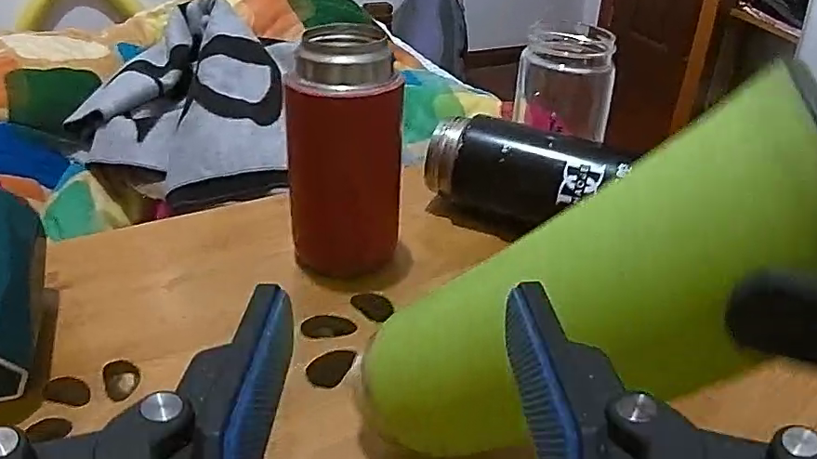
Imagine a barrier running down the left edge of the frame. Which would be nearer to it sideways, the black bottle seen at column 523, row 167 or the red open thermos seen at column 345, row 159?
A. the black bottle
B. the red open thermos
B. the red open thermos
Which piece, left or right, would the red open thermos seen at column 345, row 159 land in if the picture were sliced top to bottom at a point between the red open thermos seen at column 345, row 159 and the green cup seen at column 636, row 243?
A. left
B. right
A. left
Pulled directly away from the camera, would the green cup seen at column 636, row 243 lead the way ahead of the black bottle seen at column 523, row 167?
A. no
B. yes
A. no
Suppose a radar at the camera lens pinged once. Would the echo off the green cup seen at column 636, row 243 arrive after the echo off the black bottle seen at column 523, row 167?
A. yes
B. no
B. no
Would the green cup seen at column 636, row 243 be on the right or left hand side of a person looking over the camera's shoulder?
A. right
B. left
A. right
